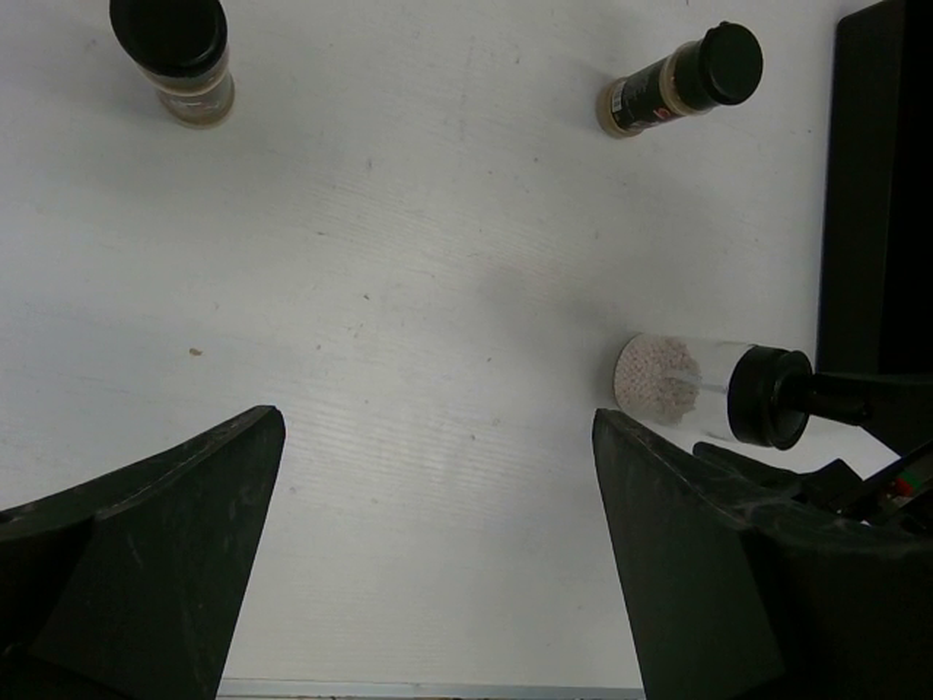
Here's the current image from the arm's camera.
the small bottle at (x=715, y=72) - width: 3.6 centimeters.
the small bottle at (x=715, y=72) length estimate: 10.6 centimeters.
